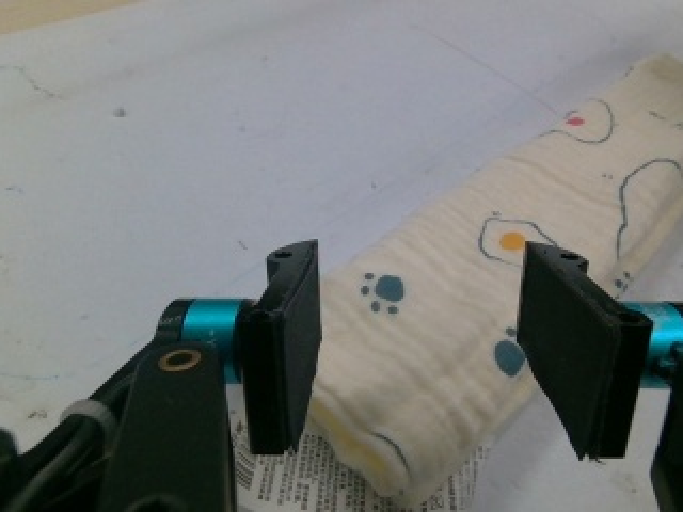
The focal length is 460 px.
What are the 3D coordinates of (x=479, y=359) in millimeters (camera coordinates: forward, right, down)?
(132, 40, 30)

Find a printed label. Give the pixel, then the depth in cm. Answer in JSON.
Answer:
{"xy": [287, 470], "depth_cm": 13.9}

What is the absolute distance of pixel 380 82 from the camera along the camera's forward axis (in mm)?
263

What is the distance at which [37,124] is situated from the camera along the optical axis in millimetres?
220

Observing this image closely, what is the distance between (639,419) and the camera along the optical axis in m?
0.154

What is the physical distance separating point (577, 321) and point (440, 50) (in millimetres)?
257

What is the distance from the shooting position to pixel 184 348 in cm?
7.2

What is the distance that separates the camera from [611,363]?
0.067m

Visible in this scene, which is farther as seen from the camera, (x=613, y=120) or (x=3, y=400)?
(x=613, y=120)

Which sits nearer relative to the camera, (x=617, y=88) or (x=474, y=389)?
(x=474, y=389)

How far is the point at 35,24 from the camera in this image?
0.269 m

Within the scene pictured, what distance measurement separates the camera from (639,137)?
0.212 meters

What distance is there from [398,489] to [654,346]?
71mm

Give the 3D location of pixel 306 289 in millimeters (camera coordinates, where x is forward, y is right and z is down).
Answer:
(88, -6, 6)

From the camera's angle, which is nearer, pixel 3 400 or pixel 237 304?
pixel 237 304

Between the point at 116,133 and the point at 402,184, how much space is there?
13.4 cm

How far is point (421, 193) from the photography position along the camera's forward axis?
0.696ft

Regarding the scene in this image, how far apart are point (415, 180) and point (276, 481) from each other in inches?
5.51
